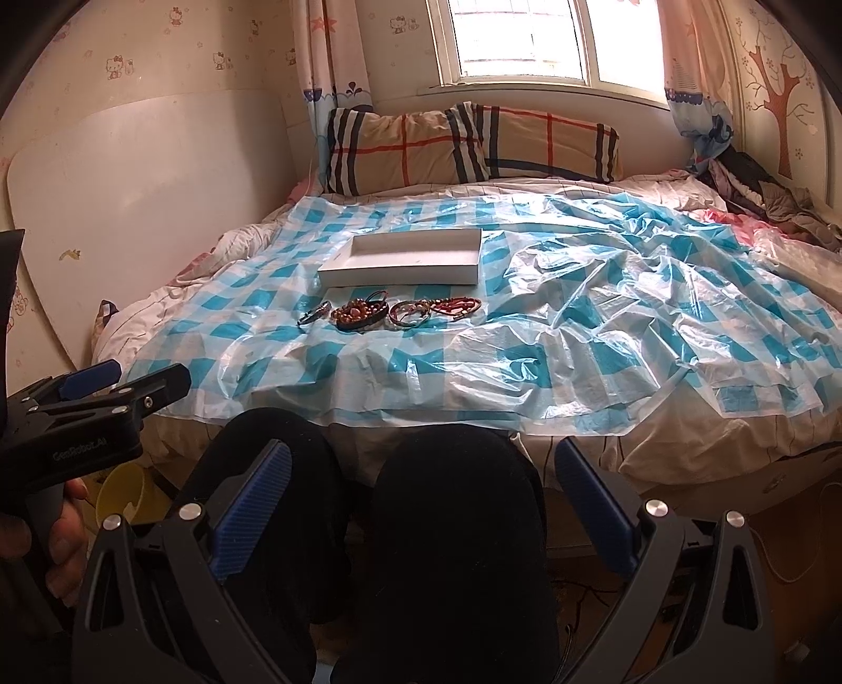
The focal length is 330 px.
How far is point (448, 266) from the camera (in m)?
0.510
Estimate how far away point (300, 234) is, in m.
0.915
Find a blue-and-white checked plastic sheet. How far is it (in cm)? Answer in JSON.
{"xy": [615, 300], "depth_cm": 39.5}
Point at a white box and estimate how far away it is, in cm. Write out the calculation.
Pixel: (361, 257)
Opposite edges: (330, 259), (479, 256)
Apparent size = sqrt((479 - 330)**2 + (259 - 256)**2) = 149 px
True size ~ 29.9 cm
Distance = focal length * true size / apparent size = 330 * 29.9 / 149 = 66.2 cm
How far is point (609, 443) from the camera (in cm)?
25.1
